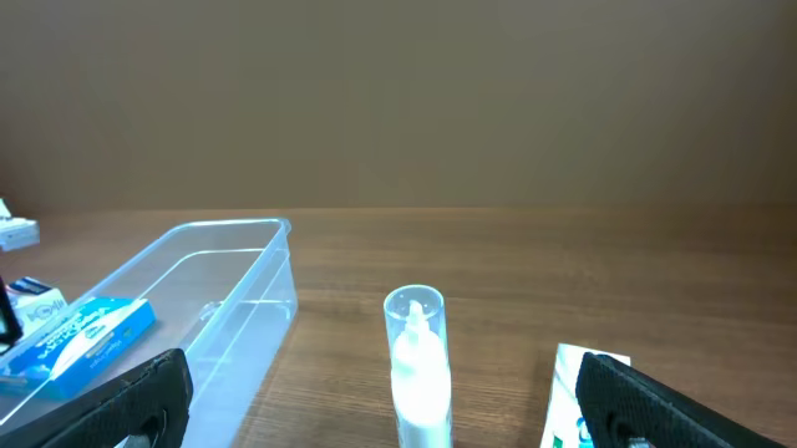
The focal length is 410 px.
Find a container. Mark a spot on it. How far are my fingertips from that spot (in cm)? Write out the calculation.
Where the fingertips would meet: at (393, 371), depth ≈ 9.5 cm
Container: at (212, 275), depth ≈ 42.8 cm
Forward = object depth - fingertip depth = 42.8 - 9.5 = 33.3 cm
Right of the fingertips ≈ -19.4 cm
Down from the fingertips ≈ 2.2 cm
Total distance = sqrt(forward^2 + right^2 + down^2) = sqrt(33.3^2 + (-19.4)^2 + 2.2^2) = 38.6 cm
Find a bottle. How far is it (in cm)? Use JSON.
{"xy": [414, 303], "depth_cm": 18.2}
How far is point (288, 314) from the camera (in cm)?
39.4
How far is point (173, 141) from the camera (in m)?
0.677
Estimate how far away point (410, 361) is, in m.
0.194
